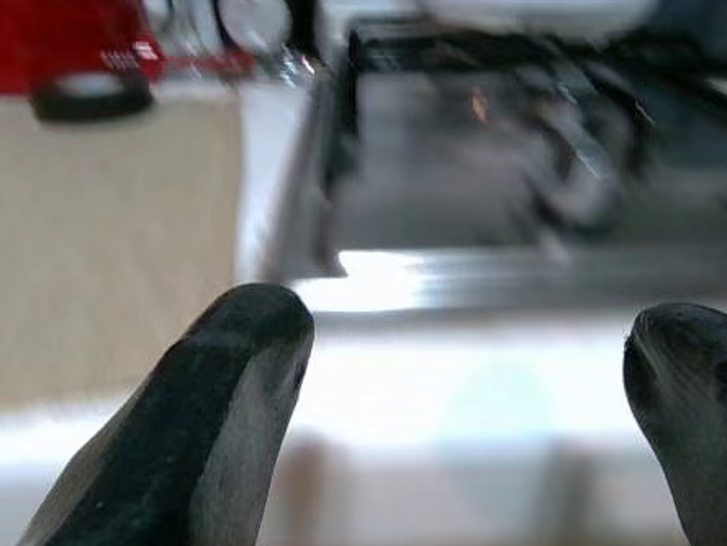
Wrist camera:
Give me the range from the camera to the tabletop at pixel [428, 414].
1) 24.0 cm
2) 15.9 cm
2
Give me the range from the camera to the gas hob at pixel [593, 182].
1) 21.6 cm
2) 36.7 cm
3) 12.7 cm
1
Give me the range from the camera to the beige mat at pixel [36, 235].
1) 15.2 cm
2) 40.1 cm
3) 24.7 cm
3
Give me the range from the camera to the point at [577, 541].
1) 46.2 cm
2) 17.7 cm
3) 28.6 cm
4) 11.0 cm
2
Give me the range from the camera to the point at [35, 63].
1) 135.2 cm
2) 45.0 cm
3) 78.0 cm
2
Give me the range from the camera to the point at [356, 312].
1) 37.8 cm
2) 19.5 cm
2
